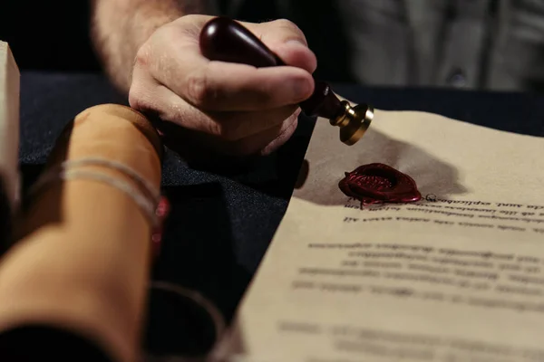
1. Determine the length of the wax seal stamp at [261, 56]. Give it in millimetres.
86 millimetres
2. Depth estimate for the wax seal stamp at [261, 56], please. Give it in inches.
16.8 inches
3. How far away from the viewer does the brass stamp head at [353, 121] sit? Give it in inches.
17.8 inches
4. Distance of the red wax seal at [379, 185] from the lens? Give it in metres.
0.453 metres
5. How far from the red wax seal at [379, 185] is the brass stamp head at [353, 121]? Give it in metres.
0.033 metres
